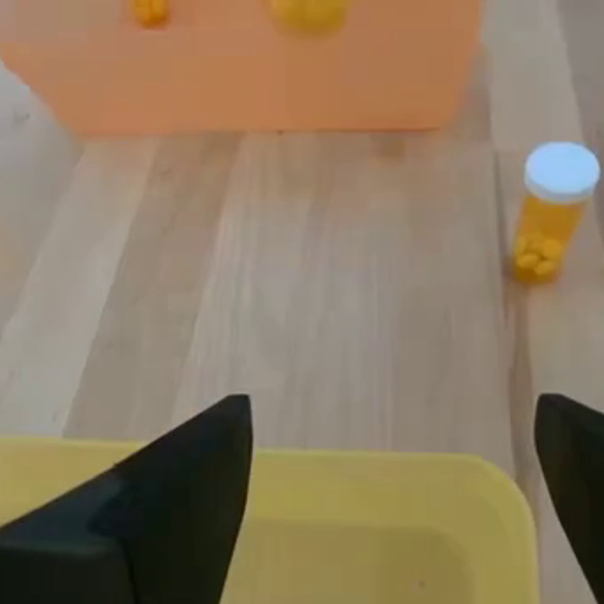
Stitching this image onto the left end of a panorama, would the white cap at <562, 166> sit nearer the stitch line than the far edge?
Yes
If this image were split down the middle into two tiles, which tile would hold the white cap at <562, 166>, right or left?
Right
